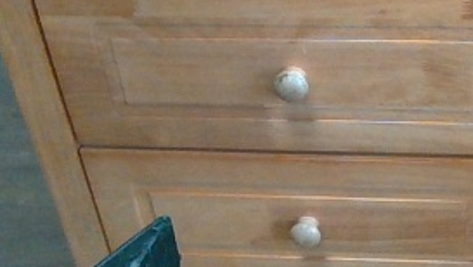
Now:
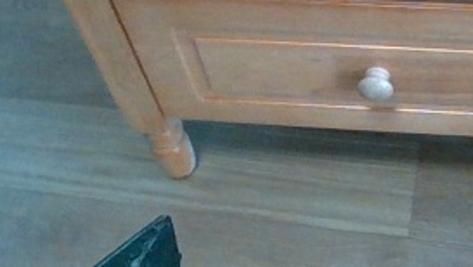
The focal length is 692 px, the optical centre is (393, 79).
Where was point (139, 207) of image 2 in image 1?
out of view
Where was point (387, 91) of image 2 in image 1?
[315, 236]
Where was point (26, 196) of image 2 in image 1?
out of view
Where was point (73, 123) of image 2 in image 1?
out of view
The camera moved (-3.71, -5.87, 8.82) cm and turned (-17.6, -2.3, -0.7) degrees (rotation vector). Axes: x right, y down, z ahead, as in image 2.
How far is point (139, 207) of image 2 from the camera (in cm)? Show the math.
In image 1: out of view, so can't triangulate
Depth by eye ≈ 65.5 cm
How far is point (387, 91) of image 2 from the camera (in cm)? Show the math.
In image 1: (315, 236)
Lens distortion: small
With the camera's turn undone = (315, 236) rotated by (17.6, 2.3, 0.7) degrees = (344, 20)
Shift in y = 20 - 91 = -71 px
Pixels from centre = 20 - 79 = -59 px
Depth = (focal length · move down - pixels from centre · move ahead) / shift = (692 · (-5.87) - (-59) · 8.82) / (-71) = (-4062.04 - (-520.38)) / (-71) = -3541.66 / (-71) = 49.9 cm
